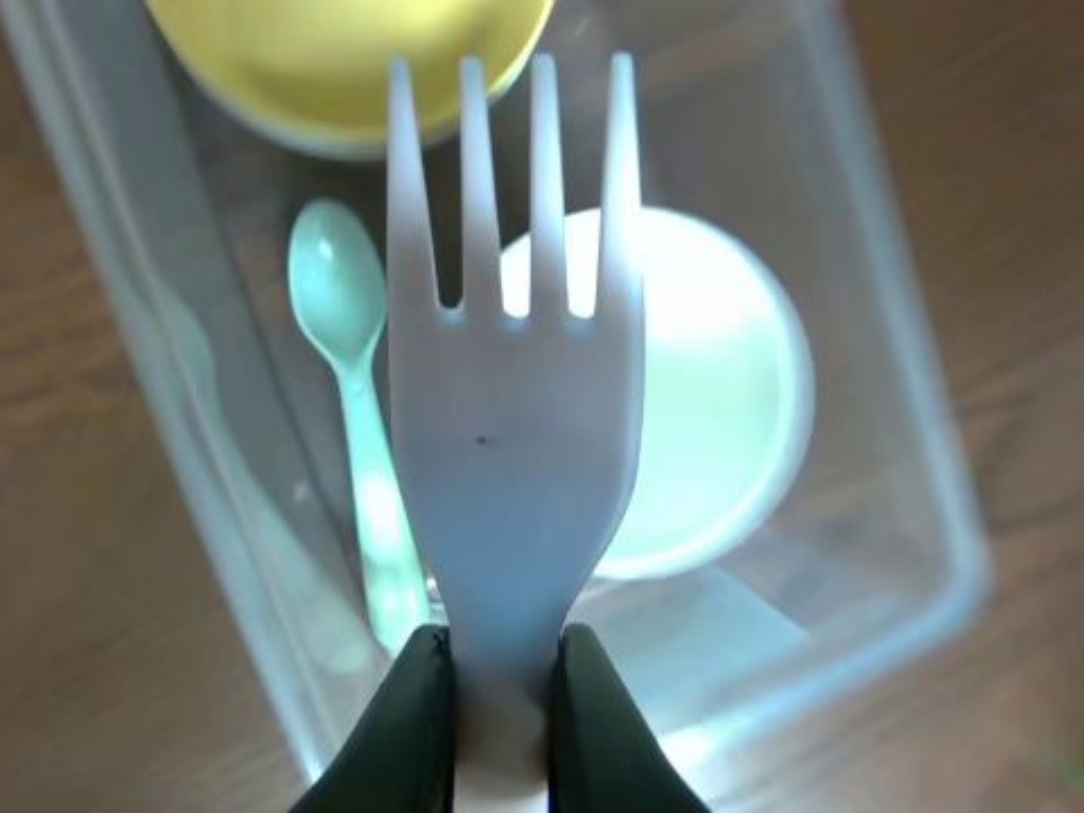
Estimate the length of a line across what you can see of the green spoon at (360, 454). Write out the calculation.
Physical size ≈ 16.5 cm
Endpoints: (324, 199), (388, 648)
Size in the image = √((388 − 324)² + (648 − 199)²) = 454 px
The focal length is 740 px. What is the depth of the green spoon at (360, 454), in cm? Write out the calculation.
Distance = focal length × physical size ÷ size in the image = 740 × 16.5 ÷ 454 = 26.9 cm
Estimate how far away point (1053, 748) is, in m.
0.32
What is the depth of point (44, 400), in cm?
25.6
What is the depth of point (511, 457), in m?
0.09
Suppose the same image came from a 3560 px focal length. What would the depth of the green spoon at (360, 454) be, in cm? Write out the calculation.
Distance = focal length × physical size ÷ size in the image = 3560 × 16.5 ÷ 454 = 129.4 cm
